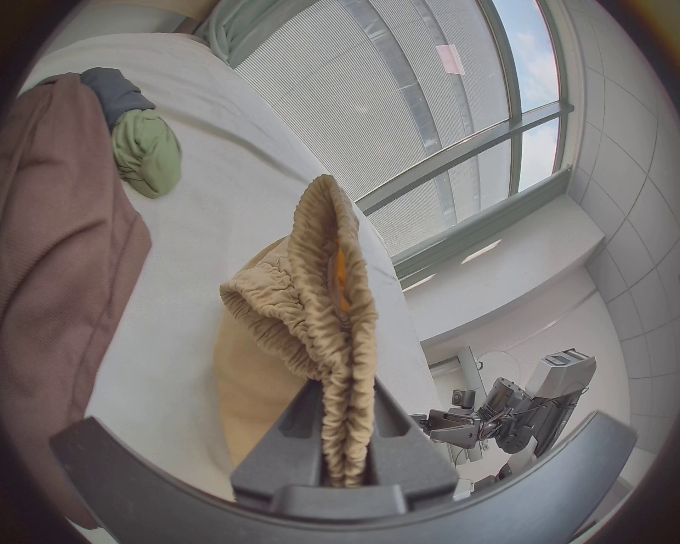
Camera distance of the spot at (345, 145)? 1.08m
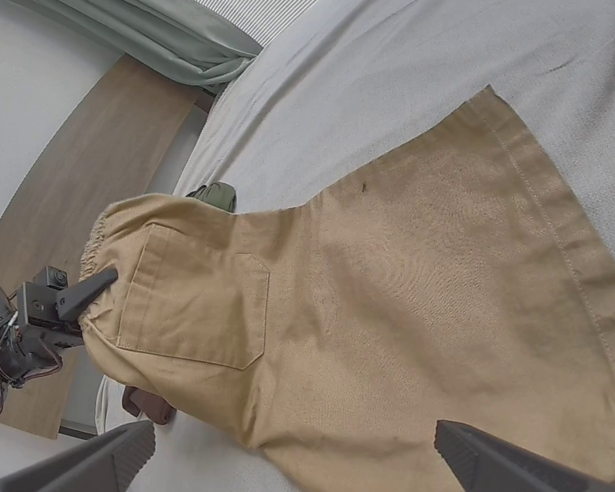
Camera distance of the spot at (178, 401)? 0.22m
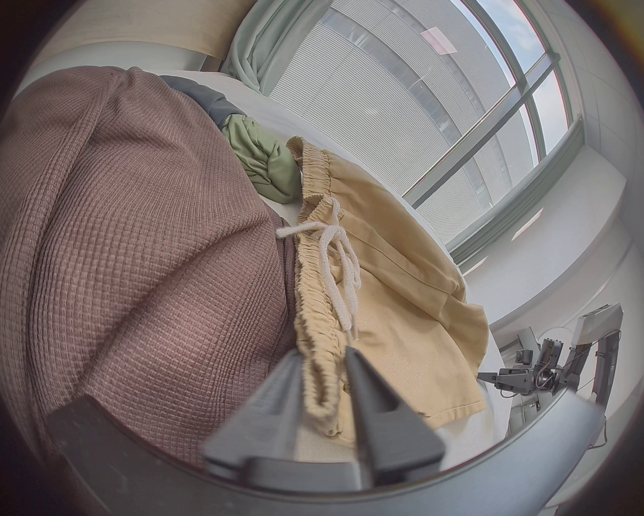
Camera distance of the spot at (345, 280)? 0.13m
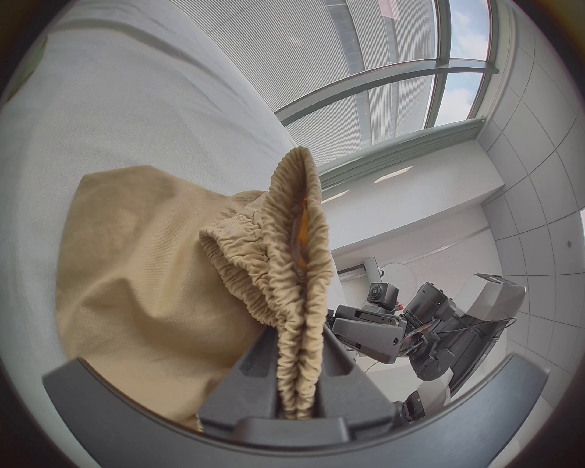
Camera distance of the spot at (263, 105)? 0.78m
